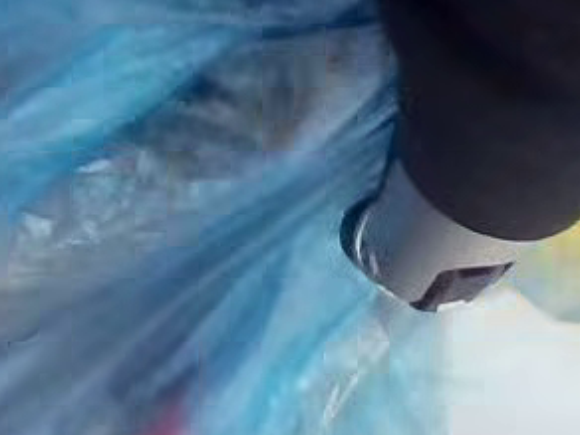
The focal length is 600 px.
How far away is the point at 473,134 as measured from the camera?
0.267 ft

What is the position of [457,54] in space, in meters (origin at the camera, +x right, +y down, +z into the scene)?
(0.021, -0.021, 0.073)

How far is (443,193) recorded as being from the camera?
3.73 inches

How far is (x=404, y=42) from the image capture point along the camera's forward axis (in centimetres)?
8.1

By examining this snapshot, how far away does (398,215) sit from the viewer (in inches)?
4.02

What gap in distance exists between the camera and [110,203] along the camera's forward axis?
13.2cm

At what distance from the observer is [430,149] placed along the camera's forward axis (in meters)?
0.089

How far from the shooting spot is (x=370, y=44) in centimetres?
10.5

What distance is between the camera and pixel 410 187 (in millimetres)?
98

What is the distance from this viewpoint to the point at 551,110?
0.232 ft
